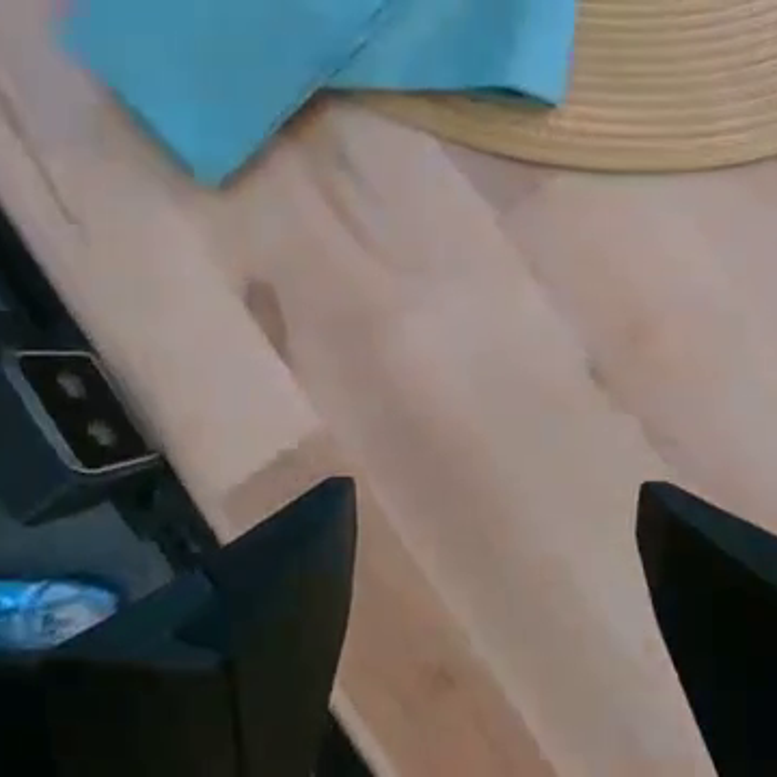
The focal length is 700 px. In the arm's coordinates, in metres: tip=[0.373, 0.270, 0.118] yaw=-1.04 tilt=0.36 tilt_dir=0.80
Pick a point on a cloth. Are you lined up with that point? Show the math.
Cloth: pixel (212, 63)
Where the gripper would land: (504, 440)
Error right in the image ≈ -0.101 m
Error up in the image ≈ 0.130 m
Image right, in the arm's axes = (cos(yaw), sin(yaw)) = (cos(-1.04), sin(-1.04)) = (0.506, -0.862)
Image up, in the arm's axes = (-sin(yaw), cos(yaw)) = (0.862, 0.506)
Move = error right × image right + error up × image up = -0.101 × (0.506, -0.862) + 0.130 × (0.862, 0.506) = (0.061, 0.153) m
New position = tip + move = (0.373, 0.270) + (0.061, 0.153) = (0.434, 0.423) m
Distance to move = √(0.061² + 0.153²) = 0.165 m
Lined up (within 0.02 m)? 0.165 ≥ 0.02, so no
